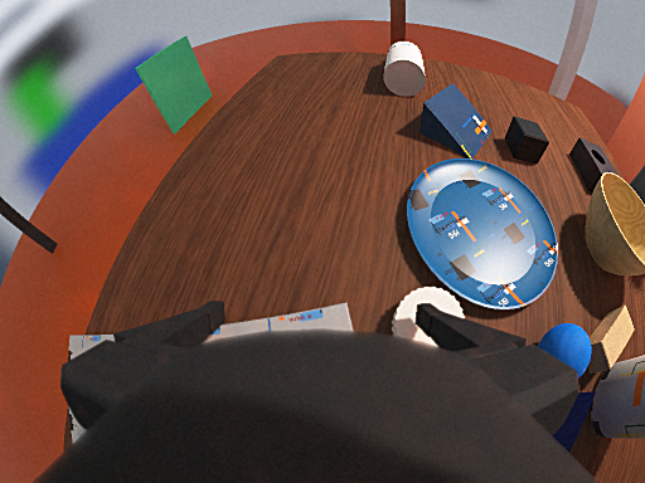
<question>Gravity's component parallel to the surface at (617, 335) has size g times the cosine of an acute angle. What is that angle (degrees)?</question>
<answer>90</answer>
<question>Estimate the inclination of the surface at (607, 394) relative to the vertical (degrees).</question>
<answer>0</answer>
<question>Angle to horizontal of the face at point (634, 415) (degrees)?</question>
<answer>90</answer>
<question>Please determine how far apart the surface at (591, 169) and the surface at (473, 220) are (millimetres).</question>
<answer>212</answer>
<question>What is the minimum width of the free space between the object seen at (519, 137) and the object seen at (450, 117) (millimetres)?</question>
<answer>17</answer>
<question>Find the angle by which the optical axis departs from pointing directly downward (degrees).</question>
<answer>30</answer>
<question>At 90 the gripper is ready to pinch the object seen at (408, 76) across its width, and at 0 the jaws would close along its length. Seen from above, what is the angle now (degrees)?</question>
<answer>76</answer>
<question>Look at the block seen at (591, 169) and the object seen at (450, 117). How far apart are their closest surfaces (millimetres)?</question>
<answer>132</answer>
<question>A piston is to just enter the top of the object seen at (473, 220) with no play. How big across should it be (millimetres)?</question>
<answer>138</answer>
